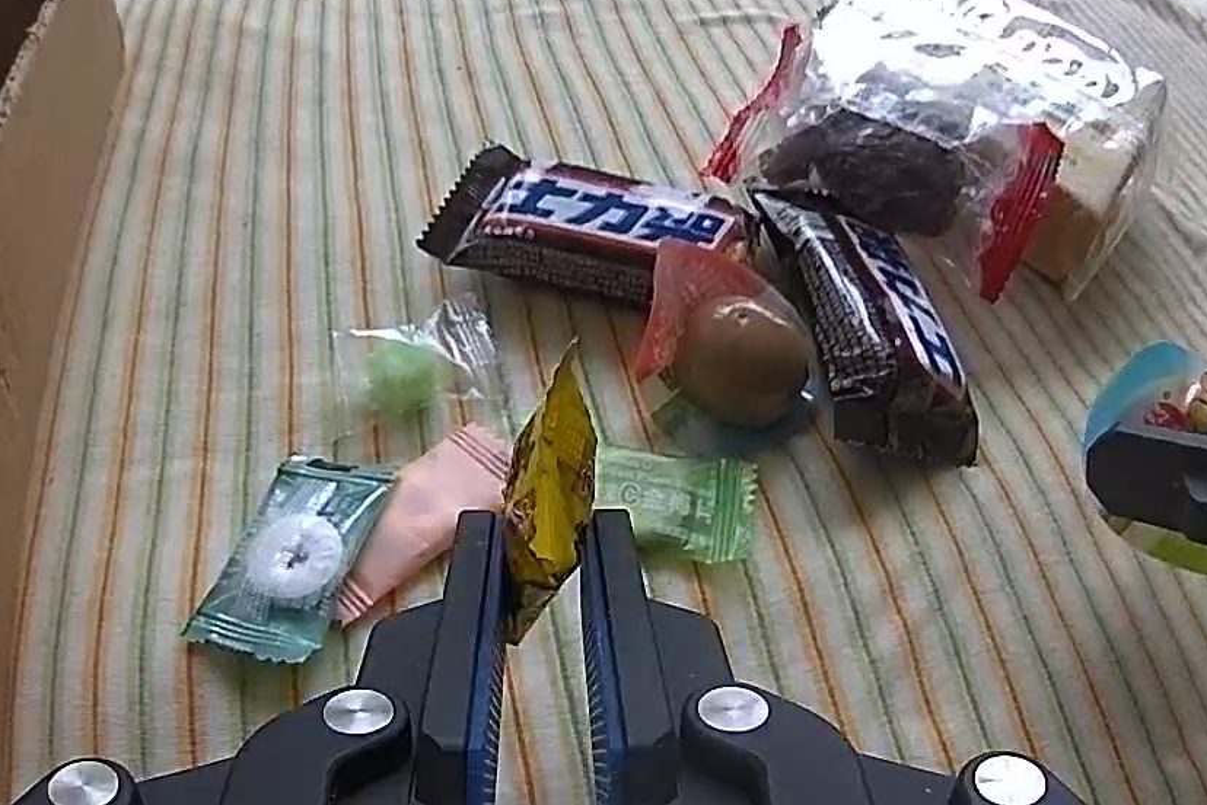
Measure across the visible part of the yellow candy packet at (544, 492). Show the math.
True span ~ 1.2 cm
Edge pixels: (505, 489), (593, 497)
Span in pixels = sqrt((593 - 505)**2 + (497 - 489)**2) = 88 px
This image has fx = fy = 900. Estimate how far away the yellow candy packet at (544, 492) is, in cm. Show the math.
Depth = focal length * true span / span in pixels = 900 * 1.2 / 88 = 12.3 cm
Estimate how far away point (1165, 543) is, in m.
0.136
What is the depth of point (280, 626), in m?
0.143
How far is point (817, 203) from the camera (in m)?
0.216
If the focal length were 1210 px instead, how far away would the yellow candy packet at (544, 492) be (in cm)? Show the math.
Depth = focal length * true span / span in pixels = 1210 * 1.2 / 88 = 16.5 cm
